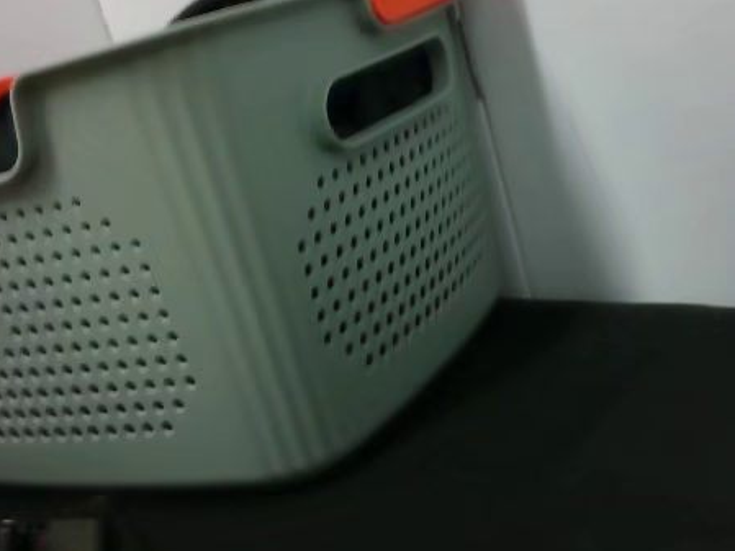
Q1. Check whether the distance from the camera to the white wall near [689, 82] exceeds 30cm.
A1. yes

Q2. Let me know whether the spot at [601, 116] is farther from the camera than 21cm.
A2. yes

Q3. For this image, determine the depth of the spot at [174, 295].
A3. approximately 37.3cm

Q4. Check: the storage box near [164, 311] nearer than 20cm to camera?
A4. no

Q5. How far is the spot at [550, 255] from where the picture was taken?
A5. approximately 51.4cm

Q6. How far off is the spot at [136, 399] from whoever took this picture?
A6. approximately 40.6cm

Q7. Say the depth of the spot at [598, 126].
A7. approximately 46.4cm

Q8. How far away from the viewer does the spot at [90, 432] sit?
A8. approximately 42.7cm

